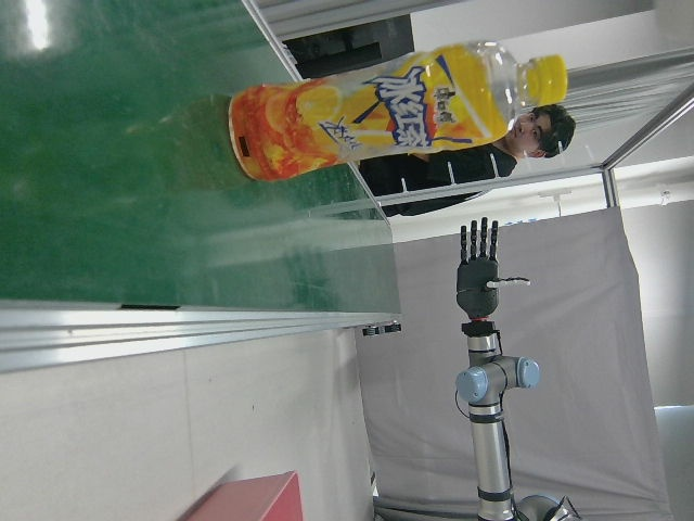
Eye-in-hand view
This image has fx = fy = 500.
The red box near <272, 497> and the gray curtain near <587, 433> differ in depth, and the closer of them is the red box.
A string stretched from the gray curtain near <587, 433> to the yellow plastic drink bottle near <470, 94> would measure 159.0 cm.
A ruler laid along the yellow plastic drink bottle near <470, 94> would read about 21.8 cm.
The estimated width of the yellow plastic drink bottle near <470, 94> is 5.8 cm.
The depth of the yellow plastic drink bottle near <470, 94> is 30.4 cm.
